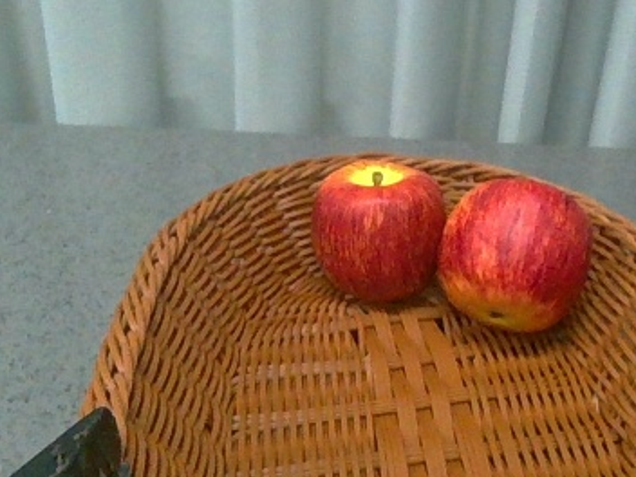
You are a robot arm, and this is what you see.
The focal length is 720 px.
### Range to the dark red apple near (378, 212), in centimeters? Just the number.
33

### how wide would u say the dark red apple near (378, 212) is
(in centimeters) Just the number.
6

